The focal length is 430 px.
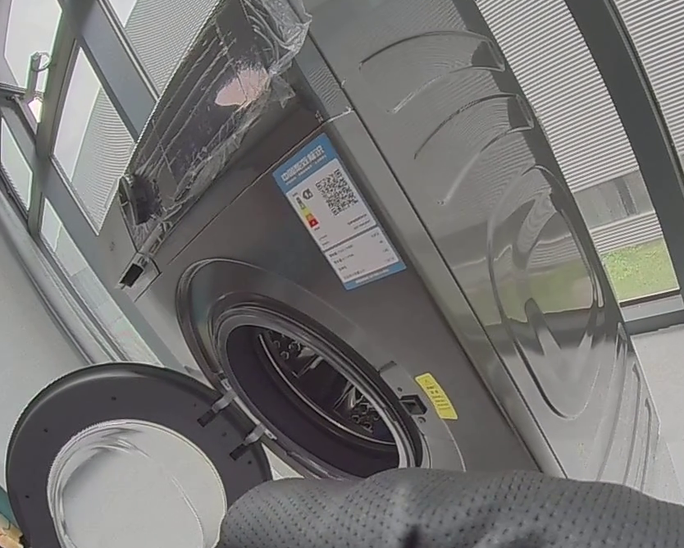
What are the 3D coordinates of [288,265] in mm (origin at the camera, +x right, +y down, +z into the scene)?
(-47, -8, 379)

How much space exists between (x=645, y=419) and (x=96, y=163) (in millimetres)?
2606

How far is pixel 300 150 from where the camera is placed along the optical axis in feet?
0.99

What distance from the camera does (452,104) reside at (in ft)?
1.25

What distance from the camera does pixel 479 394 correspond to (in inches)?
12.59

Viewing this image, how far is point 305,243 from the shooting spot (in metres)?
0.35

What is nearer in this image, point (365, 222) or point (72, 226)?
point (365, 222)

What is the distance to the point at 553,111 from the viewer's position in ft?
2.71

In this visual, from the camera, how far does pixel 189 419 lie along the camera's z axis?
2.118 ft

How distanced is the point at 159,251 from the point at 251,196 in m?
0.23

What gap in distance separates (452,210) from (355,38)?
0.515ft

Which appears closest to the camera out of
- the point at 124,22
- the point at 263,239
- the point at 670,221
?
the point at 263,239

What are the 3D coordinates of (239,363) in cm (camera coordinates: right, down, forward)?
(-15.4, 13.0, 63.0)

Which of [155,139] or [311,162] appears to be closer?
[311,162]

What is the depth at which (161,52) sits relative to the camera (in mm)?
1527

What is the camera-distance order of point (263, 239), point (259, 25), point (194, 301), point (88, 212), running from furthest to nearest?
point (88, 212)
point (194, 301)
point (263, 239)
point (259, 25)

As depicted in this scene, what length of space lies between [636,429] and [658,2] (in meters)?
0.82

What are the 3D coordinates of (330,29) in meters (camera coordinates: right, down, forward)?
(-0.014, -0.179, 0.296)

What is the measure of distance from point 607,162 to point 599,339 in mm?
526

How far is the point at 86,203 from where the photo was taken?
2593 millimetres

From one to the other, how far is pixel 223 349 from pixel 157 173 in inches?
10.37

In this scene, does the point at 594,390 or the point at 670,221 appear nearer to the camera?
the point at 594,390

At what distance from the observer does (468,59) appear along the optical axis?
0.43 m
